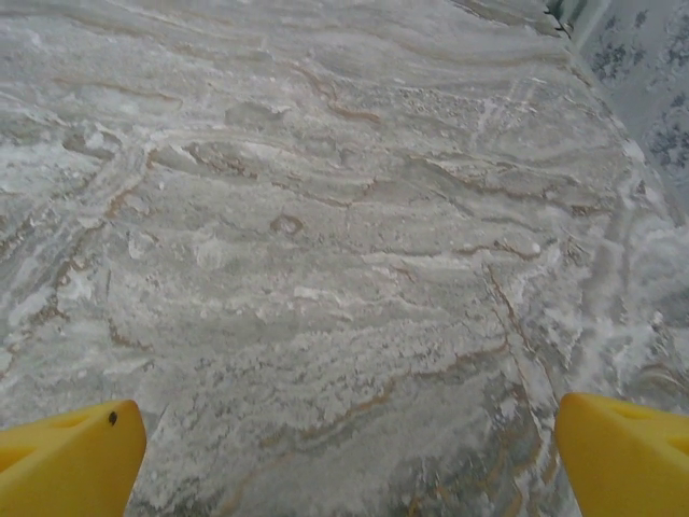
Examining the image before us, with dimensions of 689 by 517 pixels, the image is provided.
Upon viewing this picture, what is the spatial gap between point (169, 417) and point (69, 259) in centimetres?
7.8

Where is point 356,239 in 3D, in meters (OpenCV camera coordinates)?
(0.005, -0.009, 0.195)

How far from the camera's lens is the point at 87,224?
17.7 centimetres

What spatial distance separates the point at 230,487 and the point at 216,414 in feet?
0.08

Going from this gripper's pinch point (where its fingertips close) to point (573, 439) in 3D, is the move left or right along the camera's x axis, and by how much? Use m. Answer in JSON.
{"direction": "right", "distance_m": 0.047}

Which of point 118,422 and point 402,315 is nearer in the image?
point 118,422

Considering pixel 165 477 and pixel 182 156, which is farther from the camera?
pixel 182 156

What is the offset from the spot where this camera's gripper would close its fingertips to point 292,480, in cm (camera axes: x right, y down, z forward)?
(-1.9, 3.7, 4.4)

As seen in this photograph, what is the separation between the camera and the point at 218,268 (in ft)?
0.58

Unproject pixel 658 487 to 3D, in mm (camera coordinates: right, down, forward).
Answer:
(49, 36, 65)

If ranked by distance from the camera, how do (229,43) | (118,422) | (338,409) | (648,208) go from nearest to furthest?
(118,422), (338,409), (648,208), (229,43)

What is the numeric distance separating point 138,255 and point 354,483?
0.399ft

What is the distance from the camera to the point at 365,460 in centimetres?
14.4

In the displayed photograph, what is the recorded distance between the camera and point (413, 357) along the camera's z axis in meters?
0.17

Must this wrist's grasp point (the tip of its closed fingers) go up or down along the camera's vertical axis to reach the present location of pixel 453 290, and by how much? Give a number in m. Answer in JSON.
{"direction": "up", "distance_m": 0.021}

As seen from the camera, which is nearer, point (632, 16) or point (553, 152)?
point (553, 152)

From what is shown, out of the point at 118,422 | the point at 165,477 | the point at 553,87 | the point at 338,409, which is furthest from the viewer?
the point at 553,87

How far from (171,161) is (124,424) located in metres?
0.15

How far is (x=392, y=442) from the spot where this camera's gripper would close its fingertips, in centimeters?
6.5

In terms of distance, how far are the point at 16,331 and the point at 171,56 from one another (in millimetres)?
178

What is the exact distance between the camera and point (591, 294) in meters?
0.20

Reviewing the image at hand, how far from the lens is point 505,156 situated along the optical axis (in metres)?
0.25

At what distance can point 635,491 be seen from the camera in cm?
7.0

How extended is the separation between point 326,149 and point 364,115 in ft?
0.13

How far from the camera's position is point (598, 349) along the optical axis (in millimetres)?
183

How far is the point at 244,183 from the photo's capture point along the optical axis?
20.3 cm

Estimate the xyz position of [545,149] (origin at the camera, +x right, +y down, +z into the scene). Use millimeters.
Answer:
(122, -67, 256)
